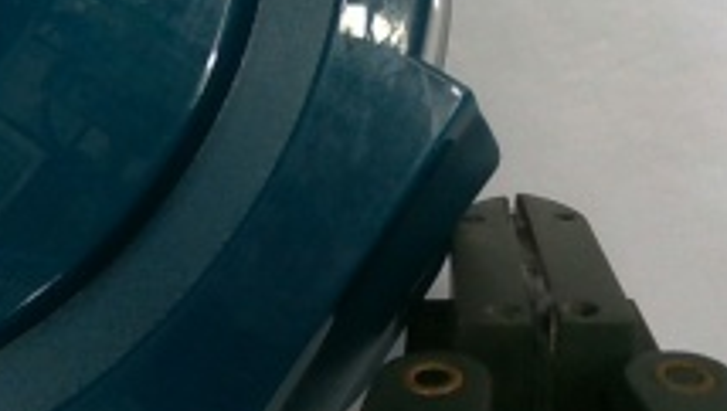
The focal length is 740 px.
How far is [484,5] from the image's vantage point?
0.15 metres

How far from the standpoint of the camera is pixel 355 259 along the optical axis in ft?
0.25

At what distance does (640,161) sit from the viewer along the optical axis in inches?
5.47

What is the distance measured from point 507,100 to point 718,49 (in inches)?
1.71

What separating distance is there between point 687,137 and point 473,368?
0.09m

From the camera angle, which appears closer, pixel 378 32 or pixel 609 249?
pixel 378 32

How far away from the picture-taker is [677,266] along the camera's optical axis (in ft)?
0.44

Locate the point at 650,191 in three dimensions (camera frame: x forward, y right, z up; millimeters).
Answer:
(137, 56, 3)

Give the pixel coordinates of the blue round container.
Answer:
[69,181]

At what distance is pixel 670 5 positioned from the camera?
0.474ft

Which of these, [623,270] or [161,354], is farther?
[623,270]

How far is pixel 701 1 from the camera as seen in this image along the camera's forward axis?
144mm

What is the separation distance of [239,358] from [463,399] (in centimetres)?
2.4

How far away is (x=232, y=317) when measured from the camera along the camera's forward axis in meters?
0.08

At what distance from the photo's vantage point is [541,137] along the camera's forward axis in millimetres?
143

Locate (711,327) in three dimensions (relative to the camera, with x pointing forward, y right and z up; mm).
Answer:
(130, 65, -23)

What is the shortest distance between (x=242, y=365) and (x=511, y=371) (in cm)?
2.8
